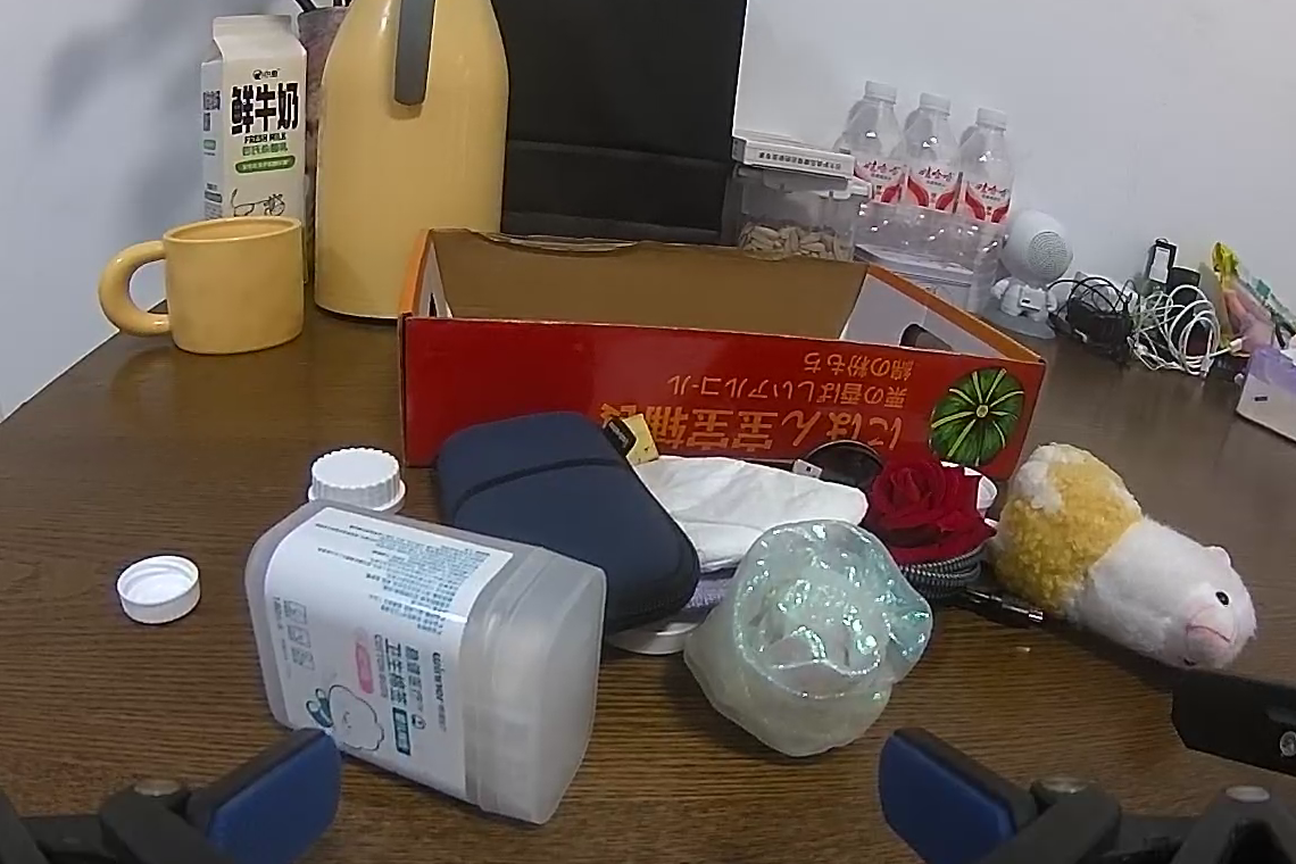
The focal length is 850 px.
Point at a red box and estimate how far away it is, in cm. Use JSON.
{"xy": [739, 354], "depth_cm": 37.4}
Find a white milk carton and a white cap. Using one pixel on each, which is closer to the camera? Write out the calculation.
White milk carton: pixel (252, 82), depth ≈ 55.8 cm
White cap: pixel (347, 478), depth ≈ 33.3 cm
Compare the depths: 33.3 < 55.8
Answer: white cap
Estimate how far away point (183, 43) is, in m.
0.675
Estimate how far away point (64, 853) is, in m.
0.078
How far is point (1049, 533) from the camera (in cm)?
29.5
